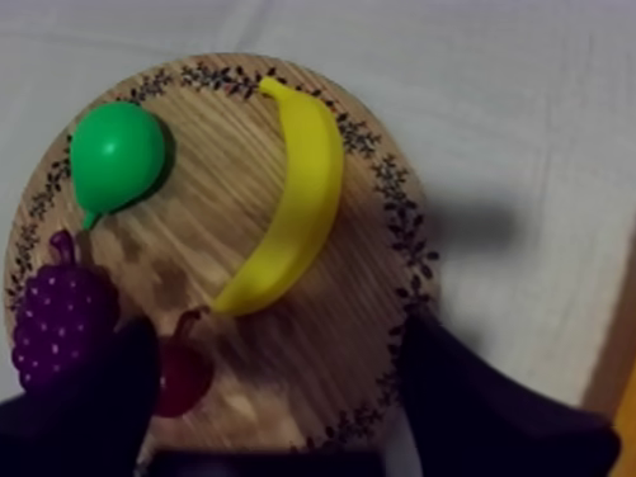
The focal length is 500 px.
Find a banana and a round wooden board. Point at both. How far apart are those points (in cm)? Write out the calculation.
Banana: at (279, 260), depth ≈ 26.6 cm
Round wooden board: at (304, 393), depth ≈ 28.1 cm
Difference in the image plane ≈ 8.0 cm
Depth difference = 28.1 − 26.6 = 1.5 cm
Straight-line distance = √(difference in the image plane² + depth difference²) = √(8.0² + 1.5²) = 8.1 cm
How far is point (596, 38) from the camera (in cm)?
29.3
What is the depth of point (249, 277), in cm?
27.1
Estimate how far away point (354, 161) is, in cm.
29.3
